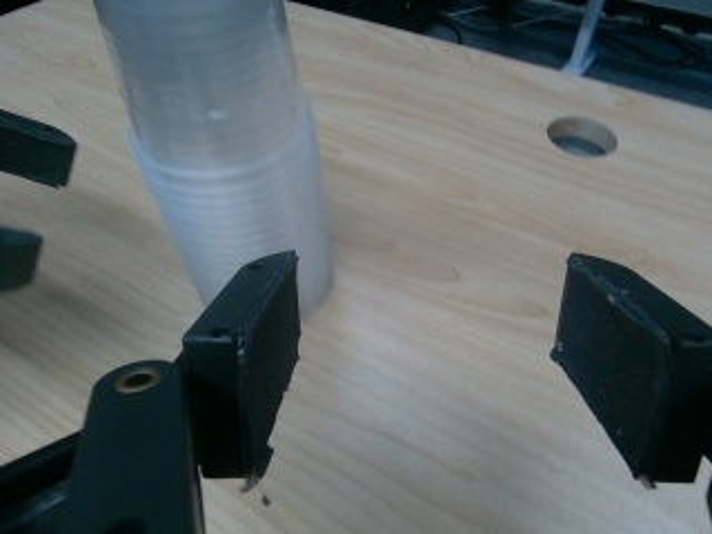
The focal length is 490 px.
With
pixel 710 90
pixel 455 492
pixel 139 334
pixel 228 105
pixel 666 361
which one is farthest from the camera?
pixel 710 90

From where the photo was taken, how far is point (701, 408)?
6.7cm

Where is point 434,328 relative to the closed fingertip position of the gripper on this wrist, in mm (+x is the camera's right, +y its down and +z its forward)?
(25, 24, 129)

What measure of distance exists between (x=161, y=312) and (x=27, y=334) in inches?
2.52

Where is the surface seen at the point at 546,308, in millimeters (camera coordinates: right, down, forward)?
(99, 21, 246)

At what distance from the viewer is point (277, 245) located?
20.0 cm

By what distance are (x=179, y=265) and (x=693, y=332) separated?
254 mm

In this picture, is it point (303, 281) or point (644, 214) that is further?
point (644, 214)

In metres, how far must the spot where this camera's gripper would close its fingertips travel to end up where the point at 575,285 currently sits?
0.03

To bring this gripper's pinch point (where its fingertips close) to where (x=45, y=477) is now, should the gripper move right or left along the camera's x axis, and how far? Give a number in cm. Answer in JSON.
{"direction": "left", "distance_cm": 5.5}

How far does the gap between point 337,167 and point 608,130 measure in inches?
8.03

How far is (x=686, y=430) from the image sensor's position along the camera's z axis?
68 mm

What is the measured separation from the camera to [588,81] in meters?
0.39

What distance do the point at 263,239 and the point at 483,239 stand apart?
0.14 m

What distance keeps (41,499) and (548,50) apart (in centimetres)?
194.3

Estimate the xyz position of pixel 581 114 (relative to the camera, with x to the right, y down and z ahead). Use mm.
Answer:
(173, -116, 359)

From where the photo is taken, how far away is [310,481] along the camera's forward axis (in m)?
0.20

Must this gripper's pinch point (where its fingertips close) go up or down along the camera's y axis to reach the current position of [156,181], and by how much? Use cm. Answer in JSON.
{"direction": "up", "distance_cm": 3.8}

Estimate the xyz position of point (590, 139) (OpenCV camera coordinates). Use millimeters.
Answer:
(179, -98, 359)

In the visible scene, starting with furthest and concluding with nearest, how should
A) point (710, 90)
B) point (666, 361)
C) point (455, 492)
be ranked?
point (710, 90) → point (455, 492) → point (666, 361)

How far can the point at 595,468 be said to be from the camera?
0.19 m

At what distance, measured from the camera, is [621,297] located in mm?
78

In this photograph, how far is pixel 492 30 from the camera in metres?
1.78

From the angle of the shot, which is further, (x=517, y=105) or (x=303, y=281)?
(x=517, y=105)

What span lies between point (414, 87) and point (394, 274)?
0.20 metres

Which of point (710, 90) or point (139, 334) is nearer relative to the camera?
point (139, 334)

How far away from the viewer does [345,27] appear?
46.4 cm
